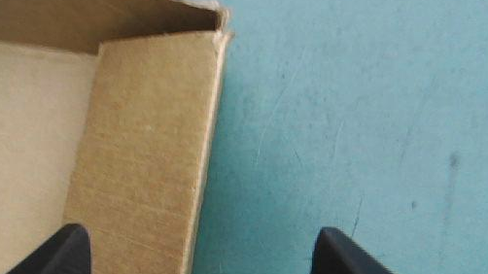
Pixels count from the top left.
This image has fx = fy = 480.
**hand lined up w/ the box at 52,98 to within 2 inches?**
no

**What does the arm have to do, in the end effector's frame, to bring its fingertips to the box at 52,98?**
3.9 inches to the left, then 0.8 inches down, then 8.3 inches forward

